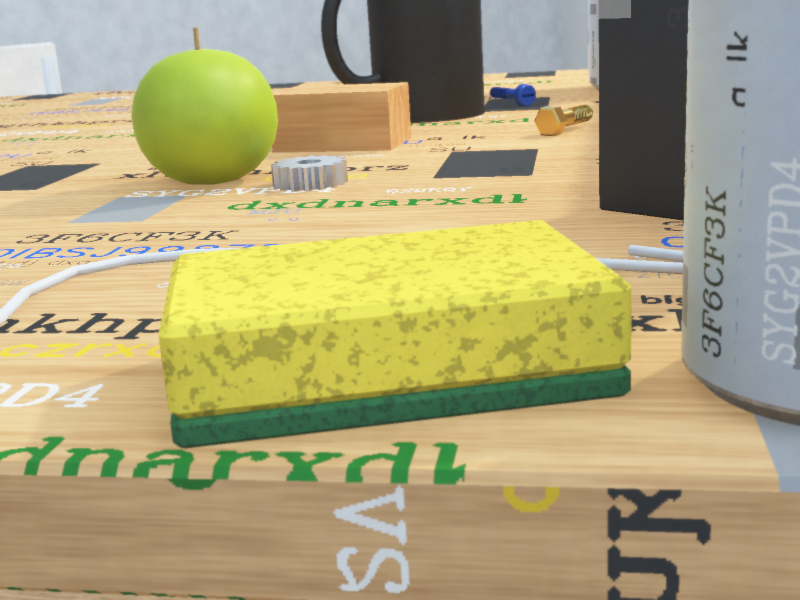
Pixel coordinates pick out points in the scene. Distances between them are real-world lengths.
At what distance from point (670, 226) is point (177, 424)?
214mm

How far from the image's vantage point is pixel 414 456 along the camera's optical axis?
197 mm

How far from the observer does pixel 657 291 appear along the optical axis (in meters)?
0.289

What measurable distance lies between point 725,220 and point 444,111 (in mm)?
483

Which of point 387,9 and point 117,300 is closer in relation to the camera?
point 117,300

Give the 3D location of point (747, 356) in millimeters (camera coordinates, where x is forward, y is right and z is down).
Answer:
(200, 67, 11)

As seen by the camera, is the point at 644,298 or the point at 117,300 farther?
the point at 117,300

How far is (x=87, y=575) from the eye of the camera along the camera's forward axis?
209 mm

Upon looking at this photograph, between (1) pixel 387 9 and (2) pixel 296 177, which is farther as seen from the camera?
(1) pixel 387 9

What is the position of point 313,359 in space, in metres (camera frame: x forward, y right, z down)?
(0.205, -0.017, 0.012)

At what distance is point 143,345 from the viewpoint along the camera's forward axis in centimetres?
27.1

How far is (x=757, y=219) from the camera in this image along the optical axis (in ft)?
0.628

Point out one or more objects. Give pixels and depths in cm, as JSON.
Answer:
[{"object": "bolt", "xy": [519, 94], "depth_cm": 71.3}, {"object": "block", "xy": [342, 118], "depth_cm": 56.6}]

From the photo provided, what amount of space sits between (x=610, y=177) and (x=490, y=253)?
160 millimetres

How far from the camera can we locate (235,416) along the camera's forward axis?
0.677ft

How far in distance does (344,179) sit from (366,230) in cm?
9.7

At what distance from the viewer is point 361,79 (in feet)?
2.204

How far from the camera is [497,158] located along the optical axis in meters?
0.519
